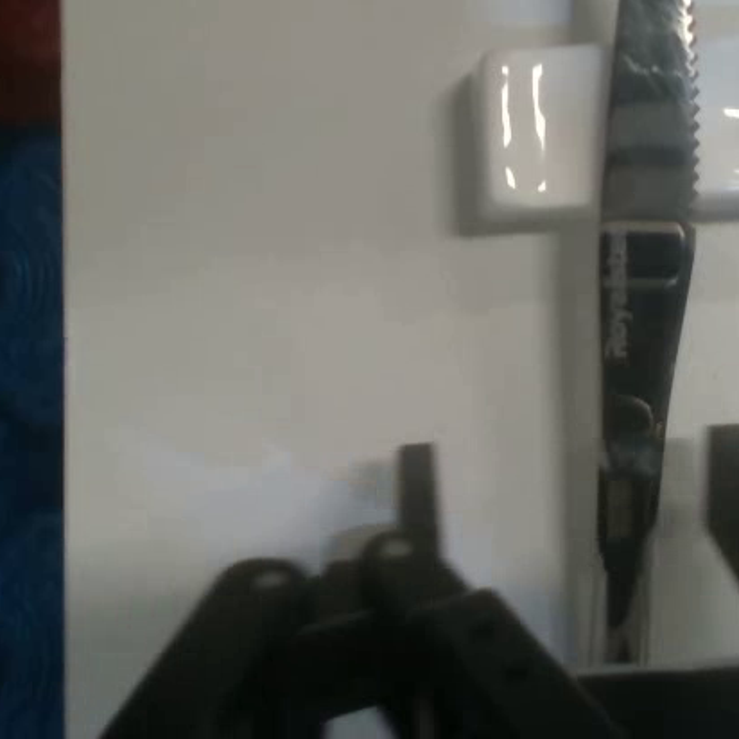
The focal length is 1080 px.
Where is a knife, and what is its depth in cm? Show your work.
Location: (650, 156)
Endpoints: (600, 268), (692, 272)
Size in the image = √((692 - 600)² + (272 - 268)²) = 92 px
Real size ≈ 1.6 cm
Distance = focal length · real size / size in the image = 1080 · 1.6 / 92 = 18.8 cm
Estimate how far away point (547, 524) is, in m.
0.213
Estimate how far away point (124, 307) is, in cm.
22.2
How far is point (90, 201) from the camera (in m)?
0.223
